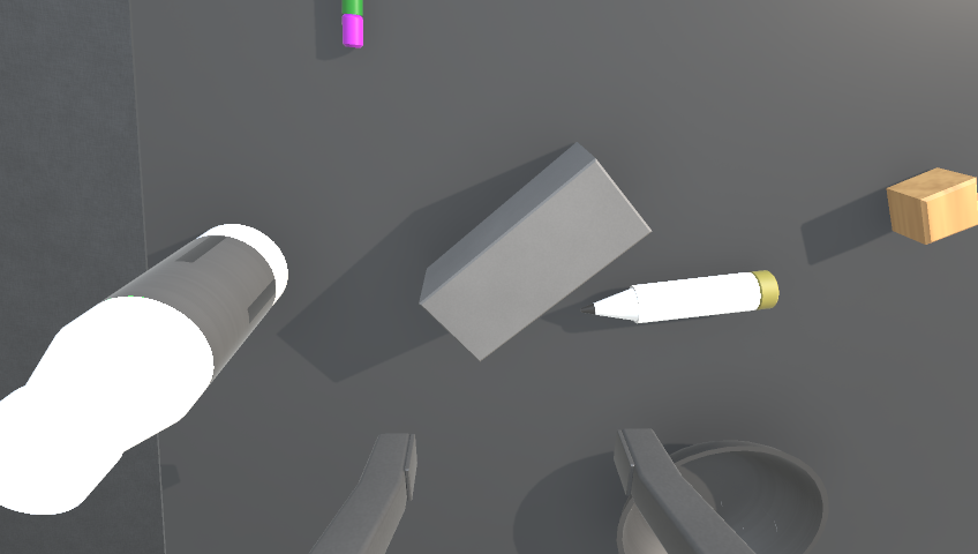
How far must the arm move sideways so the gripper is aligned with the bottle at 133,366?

Left by 10.5 centimetres.

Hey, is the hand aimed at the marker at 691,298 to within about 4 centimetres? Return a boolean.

False

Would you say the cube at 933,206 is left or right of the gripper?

Right.

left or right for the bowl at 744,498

Right.

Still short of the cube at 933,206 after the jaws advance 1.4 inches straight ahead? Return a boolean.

True

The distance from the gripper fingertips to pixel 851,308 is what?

Approx. 19.9 centimetres.

